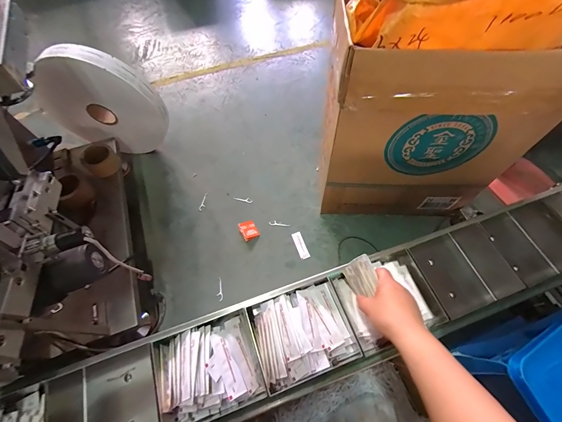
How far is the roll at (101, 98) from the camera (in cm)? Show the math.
Opposite edges: (34, 60), (165, 135)
True span ≈ 51.6 cm
Span in pixels = √((165 - 34)² + (135 - 60)²) = 151 px
Focal length ≈ 270 px
Depth = focal length × true span / span in pixels = 270 × 51.6 / 151 = 92.3 cm
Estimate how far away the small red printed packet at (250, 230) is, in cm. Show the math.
Opposite edges: (242, 222), (251, 239)
True span ≈ 6.8 cm
Span in pixels = √((251 - 242)² + (239 - 222)²) = 19 px
Depth = focal length × true span / span in pixels = 270 × 6.8 / 19 = 96.6 cm
